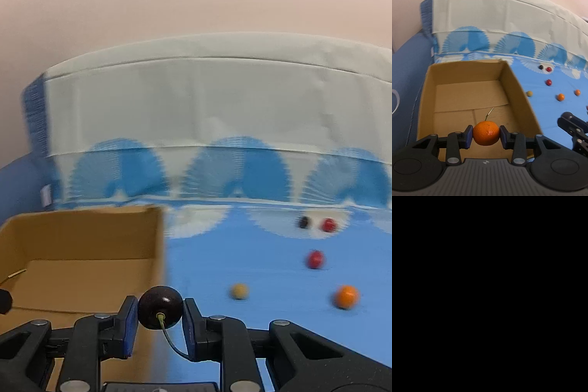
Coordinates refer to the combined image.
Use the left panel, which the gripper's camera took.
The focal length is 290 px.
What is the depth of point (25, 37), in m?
0.73
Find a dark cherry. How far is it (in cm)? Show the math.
Pixel: (161, 306)
Endpoints: (160, 286), (160, 329)
Apparent size = 329 - 286 = 43 px
True size: about 2.1 cm
Depth = focal length * true size / apparent size = 290 * 2.1 / 43 = 14.2 cm
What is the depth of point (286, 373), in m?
0.07
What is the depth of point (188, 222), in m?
0.65
